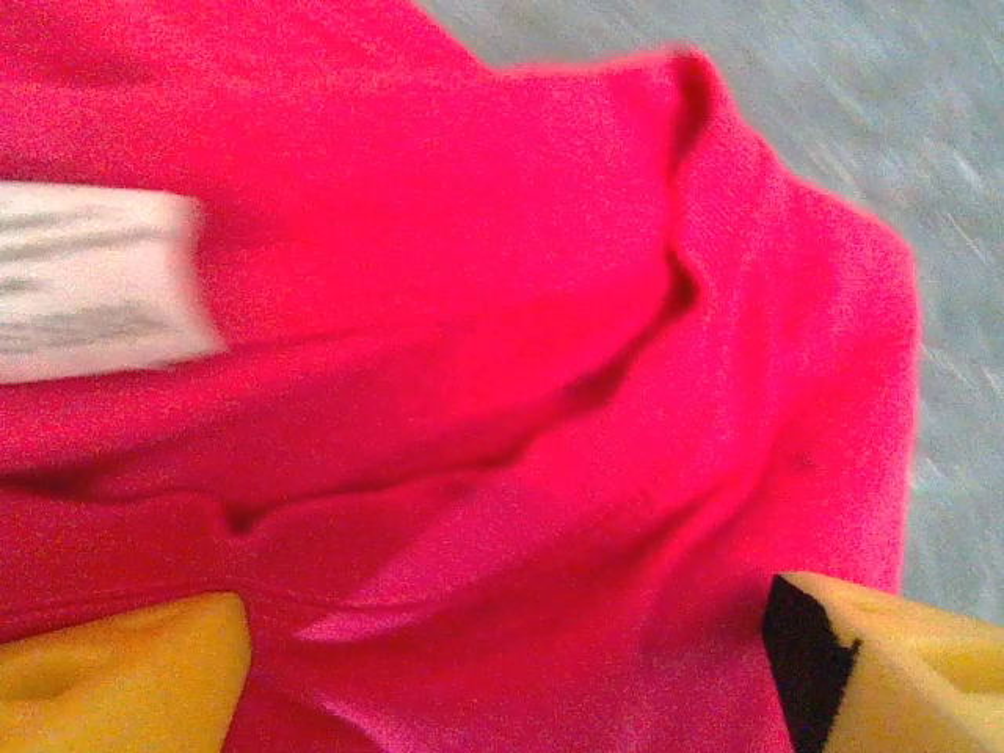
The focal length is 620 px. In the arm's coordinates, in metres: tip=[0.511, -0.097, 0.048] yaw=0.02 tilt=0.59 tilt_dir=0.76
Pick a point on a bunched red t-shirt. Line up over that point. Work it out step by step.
Bunched red t-shirt: at (471, 316)
Spot straight below the gripper: (475, 582)
Error right in the picture ~ 0.004 m
Error up in the picture ~ 0.045 m
Picture right, in the arm's axes = (cos(yaw), sin(yaw)) = (cos(0.02), sin(0.02)) = (1.000, 0.020)
Picture up, in the arm's axes = (-sin(yaw), cos(yaw)) = (-0.020, 1.000)
Move = error right * picture right + error up * picture up = 0.004 * (1.000, 0.020) + 0.045 * (-0.020, 1.000) = (0.003, 0.045) m
Target = tip + move = (0.511, -0.097) + (0.003, 0.045) = (0.514, -0.052) m
Length of the move = sqrt(0.003**2 + 0.045**2) = 0.045 m
Lined up to begin with (within 0.02 m)? 0.045 >= 0.02, so no
